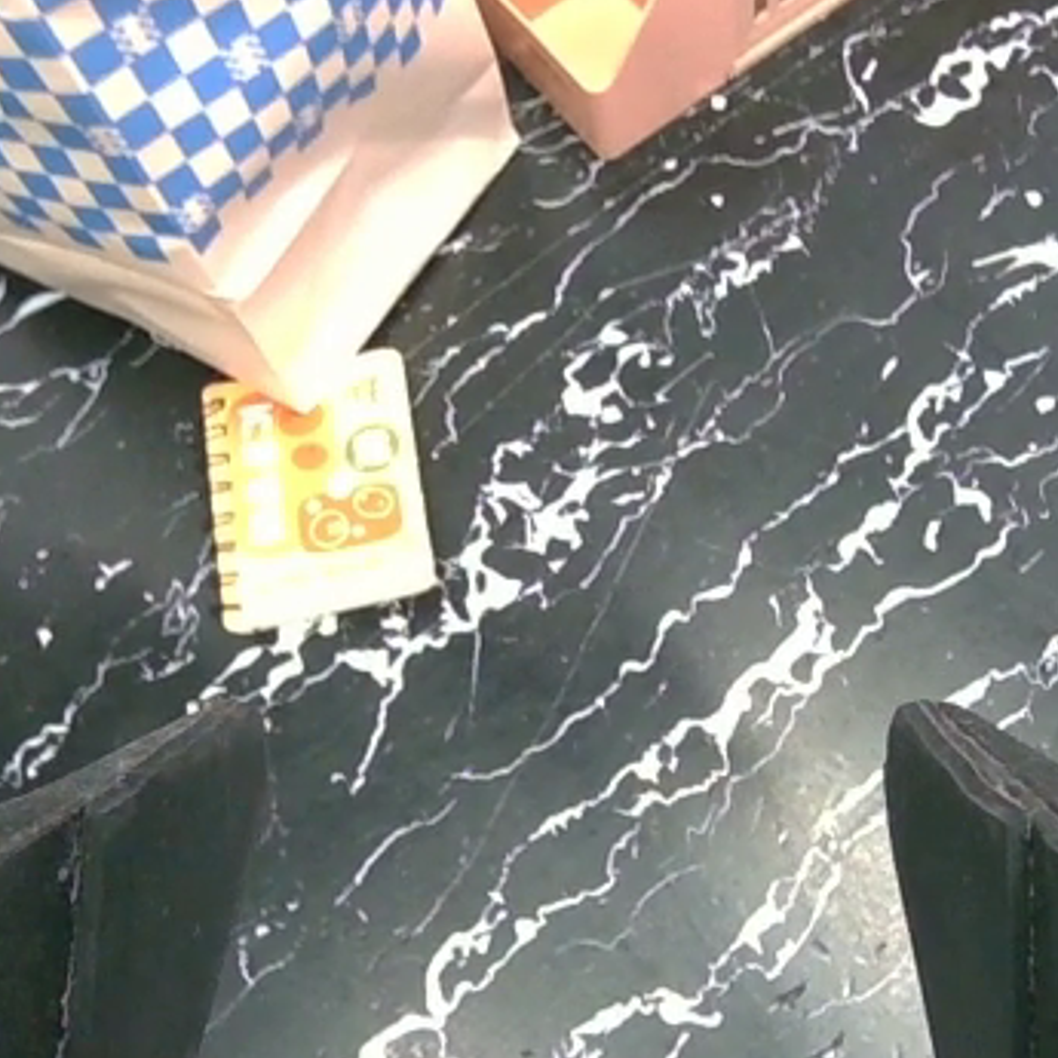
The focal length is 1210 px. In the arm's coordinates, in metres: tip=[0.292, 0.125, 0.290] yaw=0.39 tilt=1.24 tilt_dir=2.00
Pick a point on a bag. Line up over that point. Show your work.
Bag: pixel (59, 26)
Going straight down, the gripper lands at: (694, 923)
Gap right in the picture ≈ -0.144 m
Gap up in the picture ≈ 0.201 m
Picture right, in the arm's axes = (cos(yaw), sin(yaw)) = (cos(0.39), sin(0.39)) = (0.925, 0.380)
Picture up, in the arm's axes = (-sin(yaw), cos(yaw)) = (-0.380, 0.925)
Move = gap right · picture right + gap up · picture up = -0.144 · (0.925, 0.380) + 0.201 · (-0.380, 0.925) = (-0.210, 0.131) m
Goal = tip + move = (0.292, 0.125) + (-0.210, 0.131) = (0.082, 0.256) m
Distance to move = √((-0.210)² + 0.131²) = 0.248 m
Lined up to begin with (within 0.02 m)? 0.248 ≥ 0.02, so no
